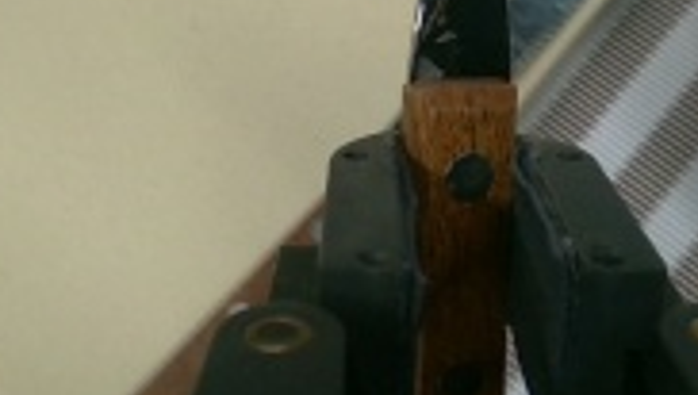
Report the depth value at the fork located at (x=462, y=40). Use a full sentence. In camera coordinates, the fork located at (x=462, y=40) has a depth of 4 inches.
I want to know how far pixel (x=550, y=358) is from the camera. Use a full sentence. The z-distance from the camera to pixel (x=550, y=358) is 3 inches.
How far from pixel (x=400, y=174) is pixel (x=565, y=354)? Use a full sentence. The vector from pixel (x=565, y=354) to pixel (x=400, y=174) has a length of 1 inch.
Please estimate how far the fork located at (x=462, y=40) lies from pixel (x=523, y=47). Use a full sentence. The actual distance between the fork located at (x=462, y=40) and pixel (x=523, y=47) is close to 4 inches.
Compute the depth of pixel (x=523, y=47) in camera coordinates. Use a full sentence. The depth of pixel (x=523, y=47) is 8 inches.
